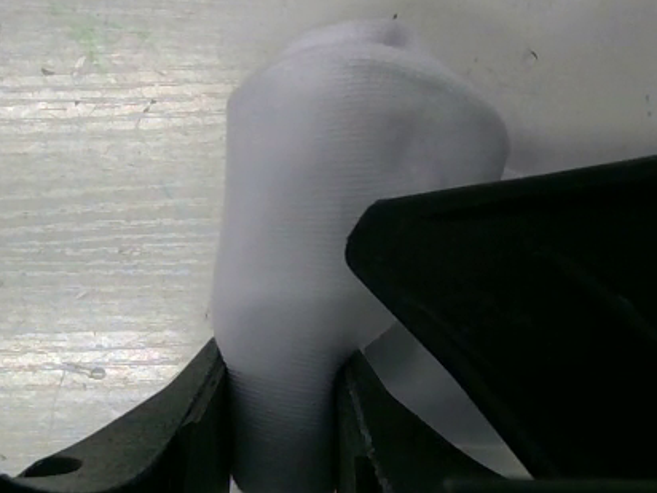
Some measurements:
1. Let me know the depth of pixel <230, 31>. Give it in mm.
155mm from the camera.
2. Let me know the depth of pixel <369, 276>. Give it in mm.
105mm from the camera.
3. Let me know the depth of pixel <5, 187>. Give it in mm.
157mm from the camera.
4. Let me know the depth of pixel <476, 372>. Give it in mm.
94mm from the camera.
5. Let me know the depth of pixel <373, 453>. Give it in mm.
81mm from the camera.
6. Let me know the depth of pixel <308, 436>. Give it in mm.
126mm from the camera.
